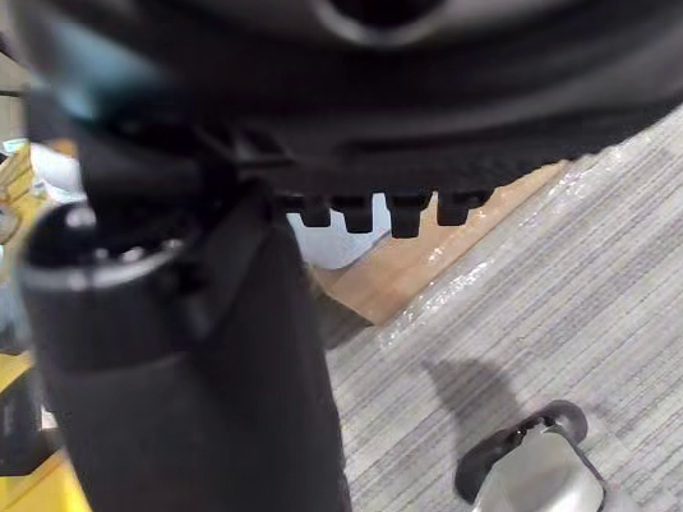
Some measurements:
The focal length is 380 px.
Q: distance camera the grey floor at x=567, y=300
I need it in cm.
A: 56.2 cm.
Q: What is the distance between the camera and point x=314, y=443 (cm)?
A: 6.7 cm.
Q: depth of point x=461, y=441
I need it in cm.
A: 55.8 cm.
Q: Relative to the camera, is point x=352, y=314 nearer than point x=252, y=451?
A: No.
Q: What's the spatial distance between point x=252, y=451 and point x=467, y=317 (cm)?
A: 59.2 cm.
Q: Give the depth of point x=382, y=402 relative to the camera. I need it in cm.
A: 61.4 cm.
Q: In this photo, does point x=515, y=392 lie less than 20 cm from the point the shot was taken from?
A: No.
